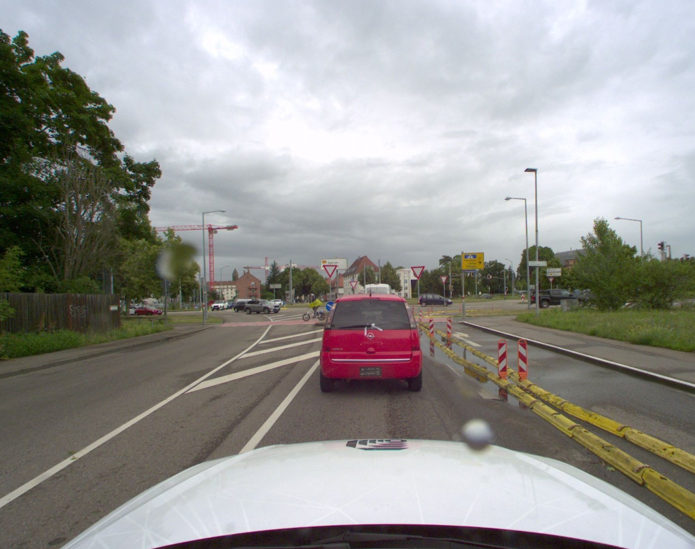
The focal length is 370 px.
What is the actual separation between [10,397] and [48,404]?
4.83ft

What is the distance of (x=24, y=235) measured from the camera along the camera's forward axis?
20.4 m

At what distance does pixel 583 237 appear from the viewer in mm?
24019

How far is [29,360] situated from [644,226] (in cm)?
5465

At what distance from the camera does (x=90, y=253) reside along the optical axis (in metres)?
17.5

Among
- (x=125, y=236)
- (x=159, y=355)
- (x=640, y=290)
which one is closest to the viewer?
(x=159, y=355)

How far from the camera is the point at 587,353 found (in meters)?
8.64

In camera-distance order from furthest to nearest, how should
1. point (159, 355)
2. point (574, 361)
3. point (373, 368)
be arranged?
point (159, 355), point (574, 361), point (373, 368)

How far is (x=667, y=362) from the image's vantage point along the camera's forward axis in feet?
23.1

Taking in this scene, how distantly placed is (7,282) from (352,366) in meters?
14.5

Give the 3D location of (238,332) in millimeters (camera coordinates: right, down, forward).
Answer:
(-5444, 2967, 19107)

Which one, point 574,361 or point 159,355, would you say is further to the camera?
point 159,355

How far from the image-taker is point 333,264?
25171mm

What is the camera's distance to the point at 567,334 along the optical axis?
40.4 feet

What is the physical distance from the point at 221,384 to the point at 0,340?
27.5ft

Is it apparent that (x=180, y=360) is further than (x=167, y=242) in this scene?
No

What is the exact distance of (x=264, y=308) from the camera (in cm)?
4260

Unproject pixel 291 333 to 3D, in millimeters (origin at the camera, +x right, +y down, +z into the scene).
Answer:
(-2468, 2676, 16922)

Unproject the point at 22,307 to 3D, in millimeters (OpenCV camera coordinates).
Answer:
(-10878, 1136, 13261)

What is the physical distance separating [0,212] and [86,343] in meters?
6.42

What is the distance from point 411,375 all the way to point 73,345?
45.9 feet

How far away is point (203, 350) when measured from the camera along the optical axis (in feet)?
41.5
